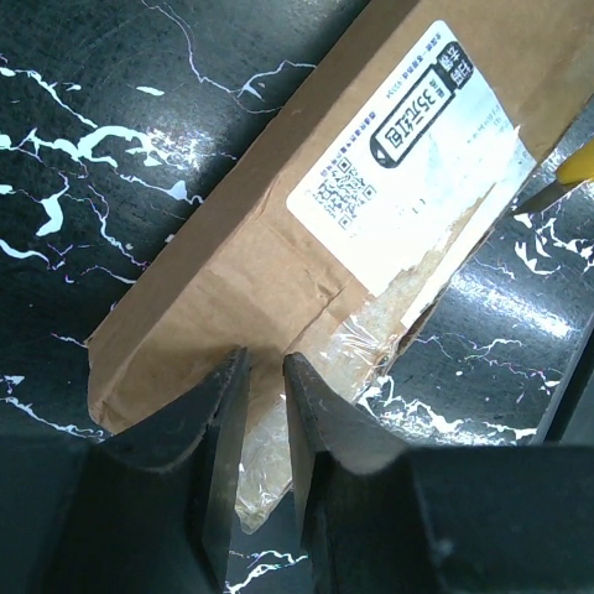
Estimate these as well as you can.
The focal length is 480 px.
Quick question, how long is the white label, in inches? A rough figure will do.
3 inches.

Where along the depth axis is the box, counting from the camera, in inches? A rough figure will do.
6 inches.

